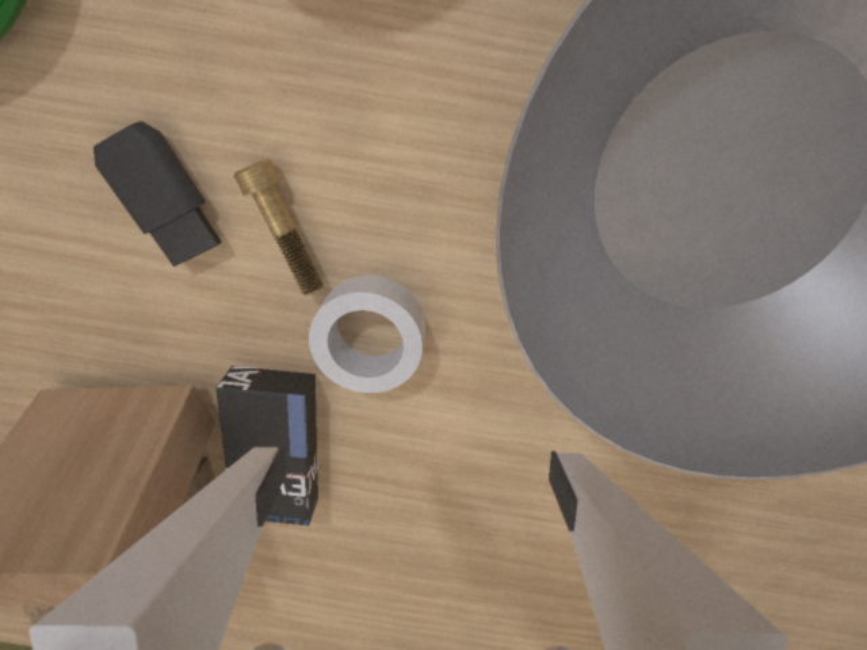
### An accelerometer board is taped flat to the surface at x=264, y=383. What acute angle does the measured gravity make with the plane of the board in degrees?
Around 0°

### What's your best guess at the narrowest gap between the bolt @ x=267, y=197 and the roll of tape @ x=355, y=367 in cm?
Around 0.4 cm

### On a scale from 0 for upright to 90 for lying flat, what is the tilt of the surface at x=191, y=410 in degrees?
Around 0°

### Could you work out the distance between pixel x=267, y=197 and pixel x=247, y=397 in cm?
Around 8.9 cm

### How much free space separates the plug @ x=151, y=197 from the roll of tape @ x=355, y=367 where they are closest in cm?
Around 4.8 cm

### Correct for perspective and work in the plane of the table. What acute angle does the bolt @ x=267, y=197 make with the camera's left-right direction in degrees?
Around 70°

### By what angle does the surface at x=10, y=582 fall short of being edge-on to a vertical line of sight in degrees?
Around 74°

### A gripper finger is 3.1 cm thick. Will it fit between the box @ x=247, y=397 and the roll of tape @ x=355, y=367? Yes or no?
No

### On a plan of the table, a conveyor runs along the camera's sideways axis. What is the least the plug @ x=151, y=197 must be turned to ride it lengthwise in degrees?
Around 65°

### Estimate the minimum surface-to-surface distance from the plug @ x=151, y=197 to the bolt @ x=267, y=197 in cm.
Around 1.8 cm

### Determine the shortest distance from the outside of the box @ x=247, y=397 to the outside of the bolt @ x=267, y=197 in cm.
Around 4.4 cm

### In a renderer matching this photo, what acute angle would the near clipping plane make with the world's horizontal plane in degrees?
Around 27°

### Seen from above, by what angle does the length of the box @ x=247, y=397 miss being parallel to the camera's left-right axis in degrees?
Around 86°

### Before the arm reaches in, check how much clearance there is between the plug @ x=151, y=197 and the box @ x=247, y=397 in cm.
Around 5.4 cm

